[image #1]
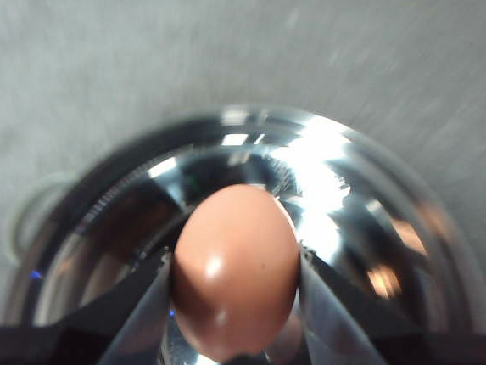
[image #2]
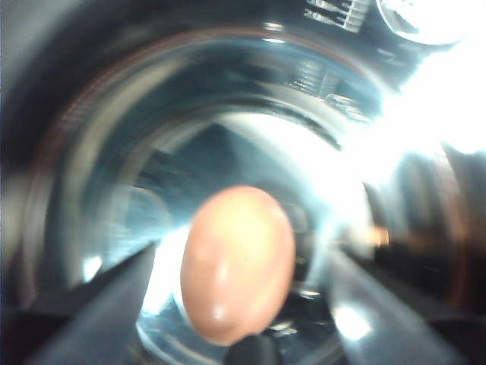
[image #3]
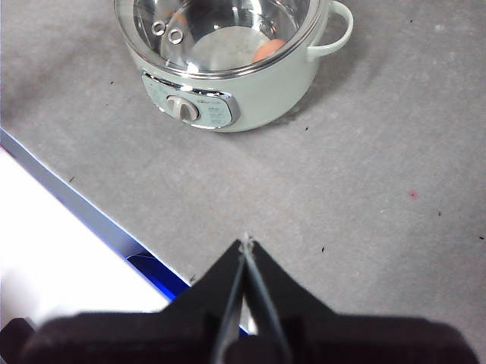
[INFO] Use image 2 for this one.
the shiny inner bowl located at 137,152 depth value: 178 millimetres
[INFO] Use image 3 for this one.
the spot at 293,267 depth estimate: 410 millimetres
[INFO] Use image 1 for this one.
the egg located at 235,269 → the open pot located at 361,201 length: 130 millimetres
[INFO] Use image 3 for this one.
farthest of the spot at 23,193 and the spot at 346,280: The spot at 23,193
